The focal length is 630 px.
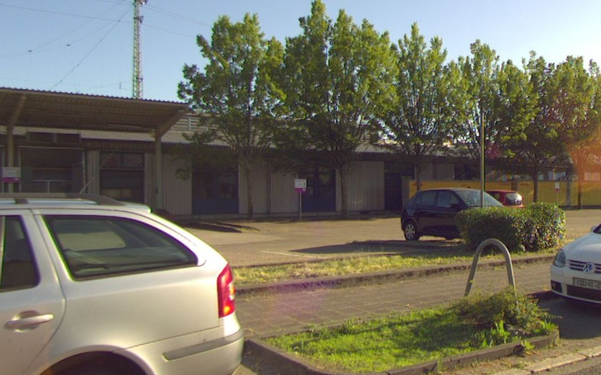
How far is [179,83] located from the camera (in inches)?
1138

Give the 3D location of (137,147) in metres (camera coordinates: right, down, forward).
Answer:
(-7.51, -1.81, 30.97)

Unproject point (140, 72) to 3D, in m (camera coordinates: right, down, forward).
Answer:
(-18.09, -12.94, 76.43)

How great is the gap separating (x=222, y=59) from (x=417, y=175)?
12.7 metres

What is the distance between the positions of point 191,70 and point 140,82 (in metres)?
49.7

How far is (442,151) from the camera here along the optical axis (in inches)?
1498

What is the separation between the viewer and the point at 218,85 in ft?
87.5

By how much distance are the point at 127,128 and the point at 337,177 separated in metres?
11.6

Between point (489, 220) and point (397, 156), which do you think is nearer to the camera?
point (489, 220)

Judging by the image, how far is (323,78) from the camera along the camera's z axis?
29114 mm

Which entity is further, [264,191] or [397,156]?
[397,156]

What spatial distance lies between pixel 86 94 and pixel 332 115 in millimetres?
12710

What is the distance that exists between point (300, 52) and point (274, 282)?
73.7ft

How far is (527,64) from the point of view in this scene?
38.9 m

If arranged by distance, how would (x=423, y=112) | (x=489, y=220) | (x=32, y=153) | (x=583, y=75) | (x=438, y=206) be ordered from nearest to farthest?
(x=489, y=220) → (x=438, y=206) → (x=32, y=153) → (x=423, y=112) → (x=583, y=75)

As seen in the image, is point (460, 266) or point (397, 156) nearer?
point (460, 266)

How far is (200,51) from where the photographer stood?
2911cm

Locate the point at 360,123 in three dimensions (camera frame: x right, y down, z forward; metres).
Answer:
(2.96, -3.00, 30.38)

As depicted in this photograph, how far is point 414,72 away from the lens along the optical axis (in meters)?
33.5

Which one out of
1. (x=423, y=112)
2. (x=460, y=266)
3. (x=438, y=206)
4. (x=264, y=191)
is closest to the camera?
(x=460, y=266)

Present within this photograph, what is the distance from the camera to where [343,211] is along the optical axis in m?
31.4

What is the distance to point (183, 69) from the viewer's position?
28351 mm

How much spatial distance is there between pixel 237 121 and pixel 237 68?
275 centimetres
